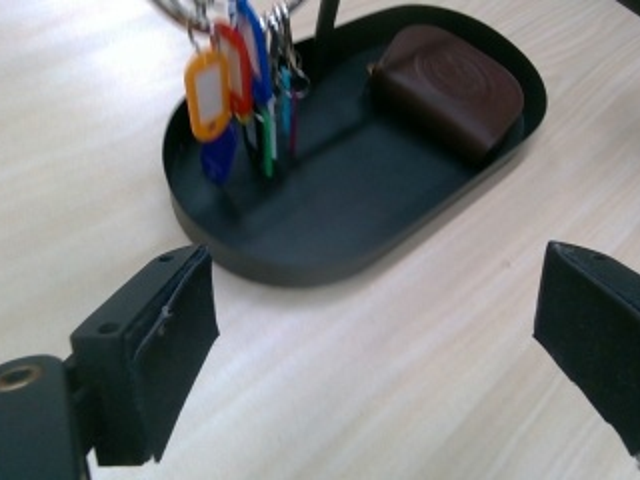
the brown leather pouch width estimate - 10.1 centimetres.
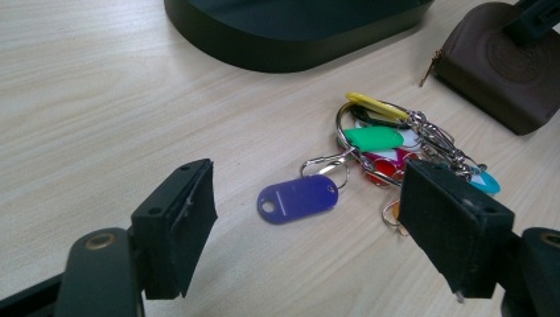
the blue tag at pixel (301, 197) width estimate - 2.0 centimetres.
